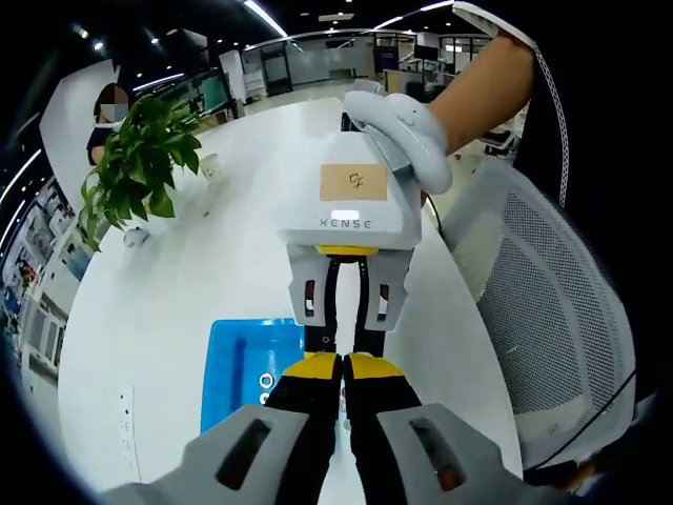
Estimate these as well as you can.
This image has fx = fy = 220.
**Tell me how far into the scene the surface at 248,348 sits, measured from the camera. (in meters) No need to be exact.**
0.26 meters

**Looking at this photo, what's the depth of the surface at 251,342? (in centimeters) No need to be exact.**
26 centimeters

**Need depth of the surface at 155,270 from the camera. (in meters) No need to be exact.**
0.37 meters

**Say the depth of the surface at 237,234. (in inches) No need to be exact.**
16 inches

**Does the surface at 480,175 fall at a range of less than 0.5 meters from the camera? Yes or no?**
Yes

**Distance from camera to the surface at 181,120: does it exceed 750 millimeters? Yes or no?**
No

